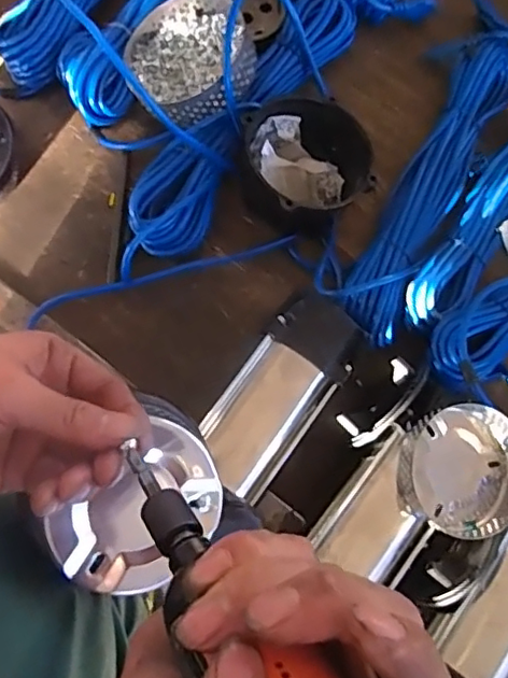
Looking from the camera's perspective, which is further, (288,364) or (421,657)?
(288,364)

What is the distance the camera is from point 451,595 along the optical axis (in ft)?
1.65

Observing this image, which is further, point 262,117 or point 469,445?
point 262,117

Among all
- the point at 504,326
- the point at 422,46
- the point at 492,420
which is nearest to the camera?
the point at 492,420

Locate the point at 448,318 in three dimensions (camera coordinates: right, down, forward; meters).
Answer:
(0.188, -0.020, 0.597)

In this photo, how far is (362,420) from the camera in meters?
0.55

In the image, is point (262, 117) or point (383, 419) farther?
point (262, 117)

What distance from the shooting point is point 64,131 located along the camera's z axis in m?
0.69

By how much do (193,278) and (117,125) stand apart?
0.654ft

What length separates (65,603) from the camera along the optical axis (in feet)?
1.19

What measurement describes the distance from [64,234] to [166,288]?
12.6cm

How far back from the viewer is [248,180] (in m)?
0.66

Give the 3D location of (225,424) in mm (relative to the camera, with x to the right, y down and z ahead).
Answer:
(-25, 75, 531)

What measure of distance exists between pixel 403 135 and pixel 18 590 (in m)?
0.61

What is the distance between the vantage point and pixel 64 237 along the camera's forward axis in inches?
25.79

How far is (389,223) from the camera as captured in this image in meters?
0.63

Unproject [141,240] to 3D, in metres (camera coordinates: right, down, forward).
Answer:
(-0.109, -0.095, 0.589)

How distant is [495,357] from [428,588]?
22.3cm

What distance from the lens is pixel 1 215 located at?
66.4cm

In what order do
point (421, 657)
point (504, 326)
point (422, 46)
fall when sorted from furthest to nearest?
point (422, 46)
point (504, 326)
point (421, 657)

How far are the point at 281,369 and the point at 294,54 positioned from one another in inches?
14.19

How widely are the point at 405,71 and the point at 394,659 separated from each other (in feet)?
2.33

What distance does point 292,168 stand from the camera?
25.47 inches
